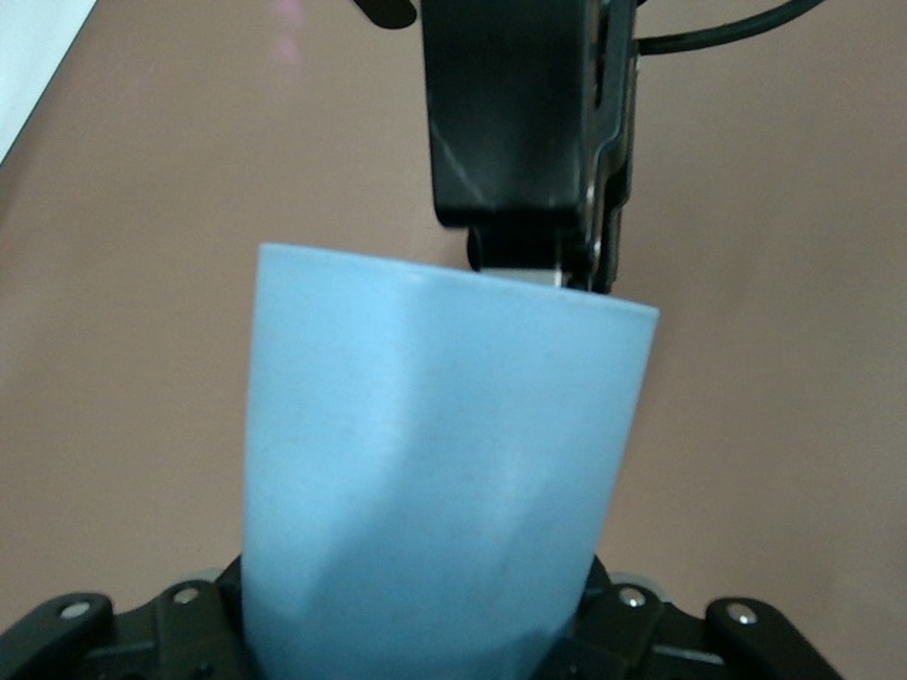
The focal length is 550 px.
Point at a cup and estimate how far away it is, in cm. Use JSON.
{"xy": [442, 411], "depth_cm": 7.7}
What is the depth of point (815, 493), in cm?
47.9
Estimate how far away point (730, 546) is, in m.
0.474
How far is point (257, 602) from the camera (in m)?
0.097
